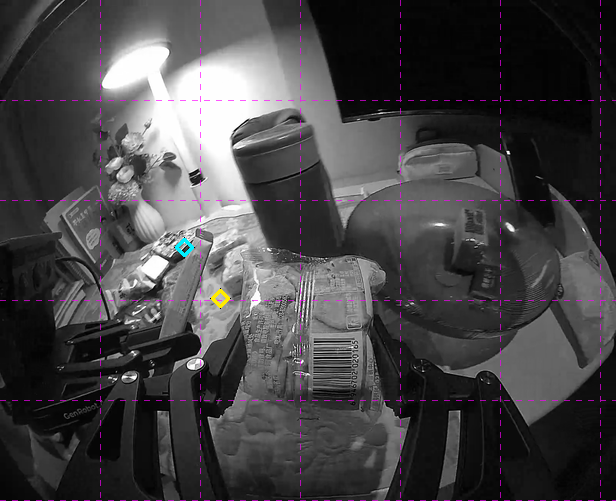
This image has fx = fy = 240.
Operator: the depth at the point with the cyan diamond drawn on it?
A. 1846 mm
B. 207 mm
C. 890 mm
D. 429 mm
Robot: D.
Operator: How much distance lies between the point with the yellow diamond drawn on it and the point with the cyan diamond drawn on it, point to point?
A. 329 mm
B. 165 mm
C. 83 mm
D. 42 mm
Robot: B.
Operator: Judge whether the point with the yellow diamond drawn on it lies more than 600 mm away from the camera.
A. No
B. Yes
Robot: A.
